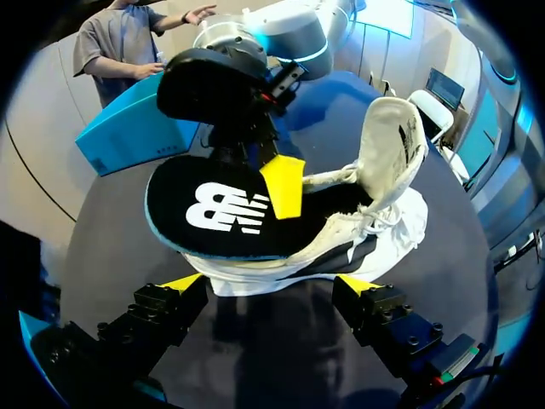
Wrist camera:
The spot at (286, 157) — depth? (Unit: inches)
Close to 4.5 inches.
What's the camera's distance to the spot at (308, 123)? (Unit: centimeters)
The camera is 35.8 centimeters from the spot at (308, 123).
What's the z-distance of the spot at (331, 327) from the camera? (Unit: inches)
It's 6.1 inches away.
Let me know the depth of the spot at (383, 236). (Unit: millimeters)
Its depth is about 150 millimeters.
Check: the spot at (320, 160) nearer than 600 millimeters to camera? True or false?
True.
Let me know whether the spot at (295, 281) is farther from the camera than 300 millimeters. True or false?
False.
